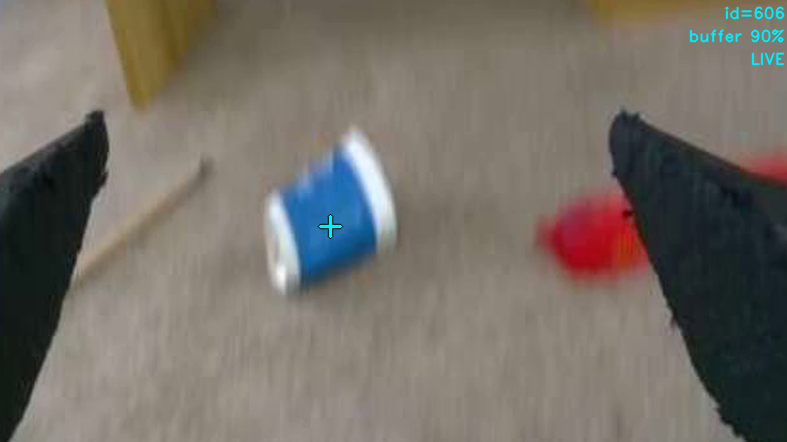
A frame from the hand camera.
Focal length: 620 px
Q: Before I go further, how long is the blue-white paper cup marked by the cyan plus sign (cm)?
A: 12.5
